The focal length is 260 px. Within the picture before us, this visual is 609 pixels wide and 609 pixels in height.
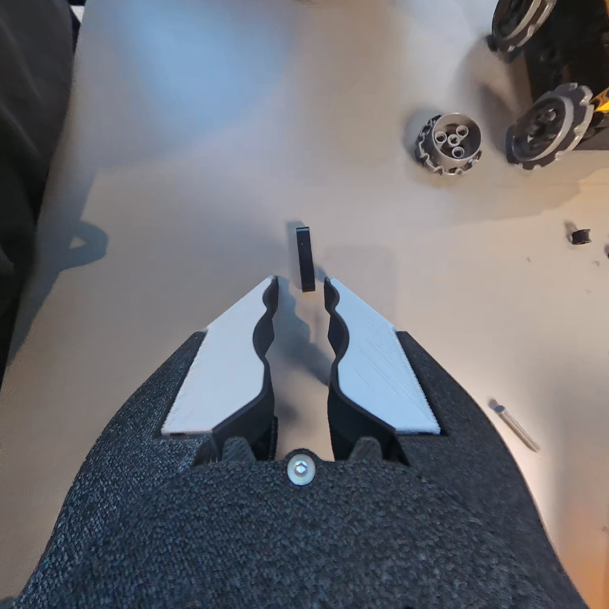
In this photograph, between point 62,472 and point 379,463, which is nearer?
point 379,463

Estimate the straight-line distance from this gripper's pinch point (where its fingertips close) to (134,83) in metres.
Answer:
0.171

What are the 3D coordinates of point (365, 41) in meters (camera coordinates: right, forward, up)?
(0.041, 0.171, 0.176)

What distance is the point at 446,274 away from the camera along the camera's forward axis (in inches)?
6.25

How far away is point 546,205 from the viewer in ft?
0.535

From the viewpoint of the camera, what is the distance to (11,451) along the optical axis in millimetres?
146

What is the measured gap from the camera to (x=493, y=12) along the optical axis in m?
0.174

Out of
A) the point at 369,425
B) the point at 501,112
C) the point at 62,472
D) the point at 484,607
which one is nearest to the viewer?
the point at 484,607

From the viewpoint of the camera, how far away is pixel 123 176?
161 mm

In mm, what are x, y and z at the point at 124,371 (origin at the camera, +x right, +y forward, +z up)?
(-106, 151, -40)

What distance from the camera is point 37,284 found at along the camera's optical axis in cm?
15.4

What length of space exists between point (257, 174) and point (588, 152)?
21.6cm

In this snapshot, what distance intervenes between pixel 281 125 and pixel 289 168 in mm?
30

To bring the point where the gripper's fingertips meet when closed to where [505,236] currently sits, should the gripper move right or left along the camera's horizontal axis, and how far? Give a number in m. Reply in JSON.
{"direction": "right", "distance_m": 0.127}

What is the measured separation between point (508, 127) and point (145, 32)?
24.8 cm

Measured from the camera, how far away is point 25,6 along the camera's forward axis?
13.6 cm

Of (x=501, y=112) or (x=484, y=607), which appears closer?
(x=484, y=607)

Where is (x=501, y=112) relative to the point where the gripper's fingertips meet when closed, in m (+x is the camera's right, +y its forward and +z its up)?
(0.130, 0.016, 0.112)

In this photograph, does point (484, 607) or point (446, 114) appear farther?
point (446, 114)

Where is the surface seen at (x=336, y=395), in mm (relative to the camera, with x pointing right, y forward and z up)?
(9, 72, -26)

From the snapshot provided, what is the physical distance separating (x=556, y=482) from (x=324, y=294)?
0.174 metres

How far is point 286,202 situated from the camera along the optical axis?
6.35 inches

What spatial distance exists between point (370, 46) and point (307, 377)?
0.728 ft

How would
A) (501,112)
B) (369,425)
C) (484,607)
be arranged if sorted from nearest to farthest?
1. (484,607)
2. (369,425)
3. (501,112)

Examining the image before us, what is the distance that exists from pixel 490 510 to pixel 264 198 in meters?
0.166

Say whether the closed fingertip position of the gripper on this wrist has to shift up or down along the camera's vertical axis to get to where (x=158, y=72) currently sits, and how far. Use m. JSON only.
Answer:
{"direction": "up", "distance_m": 0.138}

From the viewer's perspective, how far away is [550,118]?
0.139 m
